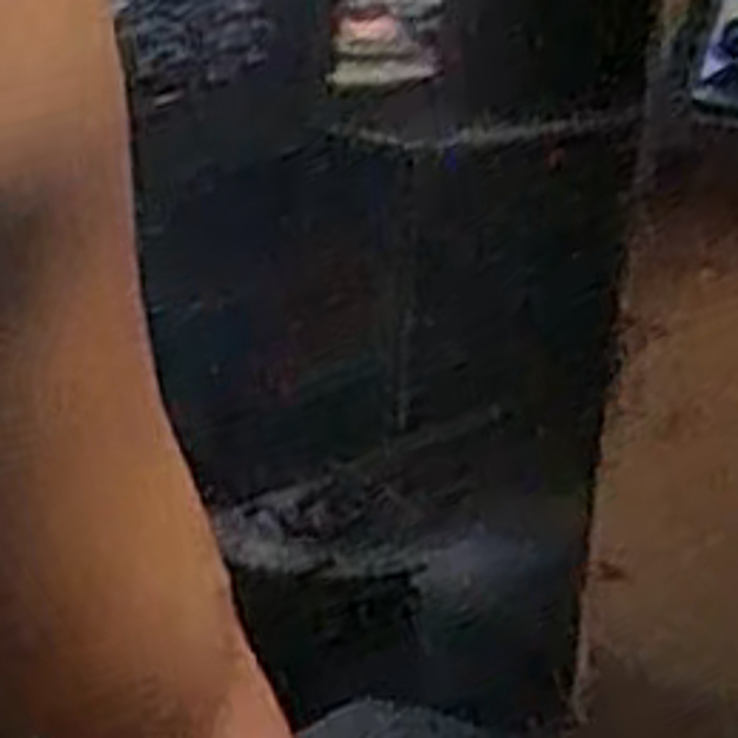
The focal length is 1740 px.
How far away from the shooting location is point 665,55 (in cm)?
101.4

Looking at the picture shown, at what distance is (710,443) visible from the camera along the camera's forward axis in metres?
1.059

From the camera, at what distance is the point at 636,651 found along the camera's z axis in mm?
1223

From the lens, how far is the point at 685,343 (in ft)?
3.472

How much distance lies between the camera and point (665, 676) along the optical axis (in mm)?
1203

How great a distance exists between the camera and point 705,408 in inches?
41.66
